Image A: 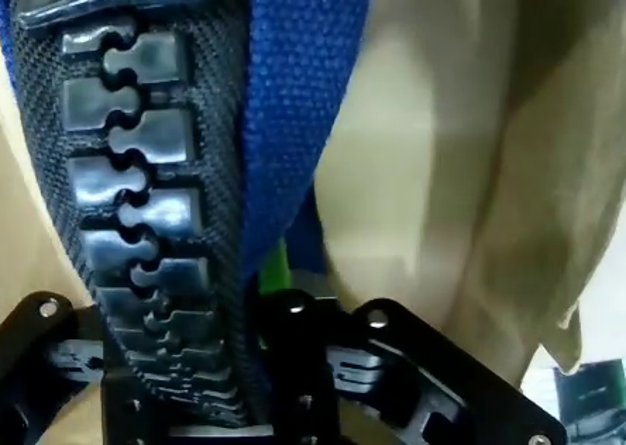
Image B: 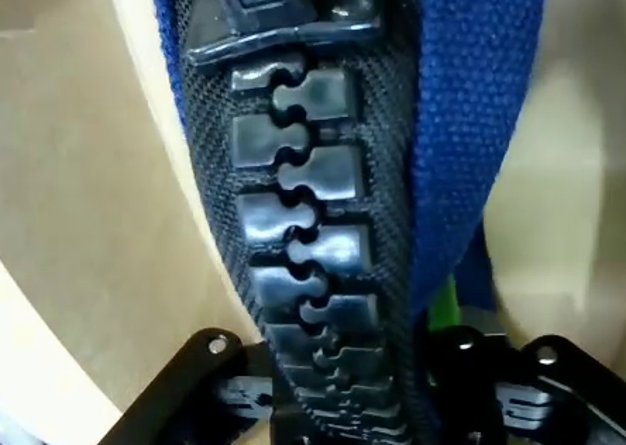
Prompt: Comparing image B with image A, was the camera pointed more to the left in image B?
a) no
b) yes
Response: b

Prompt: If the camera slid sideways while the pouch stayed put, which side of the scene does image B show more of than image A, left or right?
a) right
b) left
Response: b

